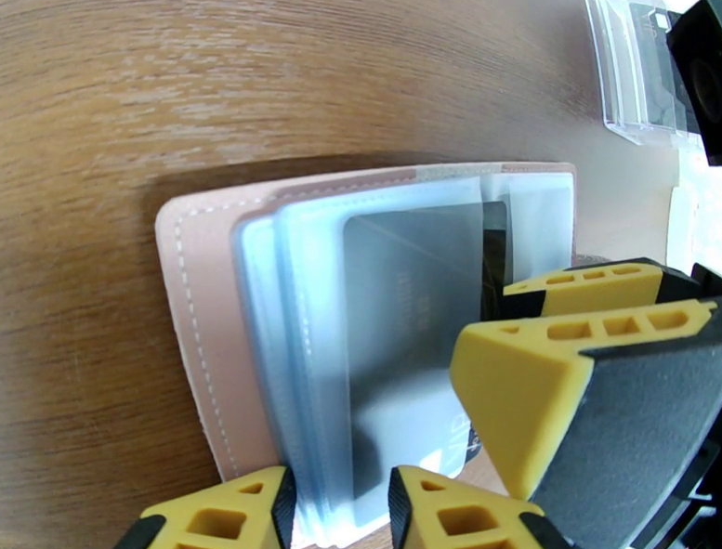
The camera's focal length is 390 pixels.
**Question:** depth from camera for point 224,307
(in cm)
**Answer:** about 6.9 cm

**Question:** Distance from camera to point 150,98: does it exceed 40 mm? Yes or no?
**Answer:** yes

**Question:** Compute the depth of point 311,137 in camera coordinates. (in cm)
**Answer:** about 7.7 cm

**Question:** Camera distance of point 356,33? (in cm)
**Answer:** about 7.7 cm

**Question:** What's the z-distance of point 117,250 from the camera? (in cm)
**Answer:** about 5.9 cm

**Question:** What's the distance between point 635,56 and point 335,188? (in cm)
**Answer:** about 26.2 cm

